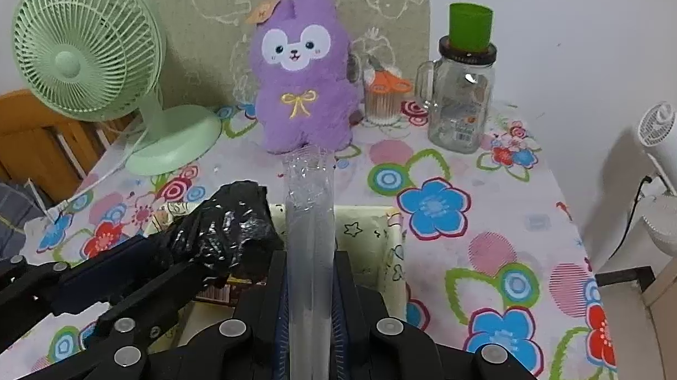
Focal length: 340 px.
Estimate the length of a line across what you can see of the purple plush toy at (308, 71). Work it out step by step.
True size ≈ 12.0 cm
Opposite edges: (257, 78), (347, 67)
Size in pixels = √((347 − 257)² + (78 − 67)²) = 91 px
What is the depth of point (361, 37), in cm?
47.2
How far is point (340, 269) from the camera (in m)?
0.108
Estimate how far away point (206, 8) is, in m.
0.468
